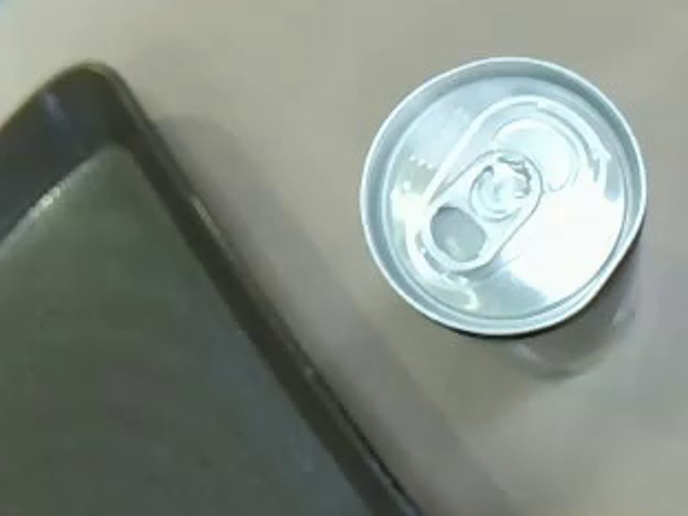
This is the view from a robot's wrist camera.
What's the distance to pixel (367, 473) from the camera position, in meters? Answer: The z-distance from the camera to pixel (367, 473) is 0.227m.
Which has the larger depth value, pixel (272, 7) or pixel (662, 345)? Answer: Measured from the camera, the farther of pixel (272, 7) and pixel (662, 345) is pixel (272, 7).
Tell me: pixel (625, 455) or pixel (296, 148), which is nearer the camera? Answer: Of pixel (625, 455) and pixel (296, 148), the camera is closer to pixel (625, 455).
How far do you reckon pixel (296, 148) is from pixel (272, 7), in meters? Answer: Taking depth into account, pixel (296, 148) and pixel (272, 7) are 0.055m apart.
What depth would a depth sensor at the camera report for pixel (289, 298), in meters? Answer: Pixel (289, 298) lies at roughly 0.253m from the camera.
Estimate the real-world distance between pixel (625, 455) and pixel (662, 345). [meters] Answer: A string stretched from pixel (625, 455) to pixel (662, 345) would measure 0.036m.
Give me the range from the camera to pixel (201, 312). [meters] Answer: Measured from the camera, pixel (201, 312) is 0.255m away.
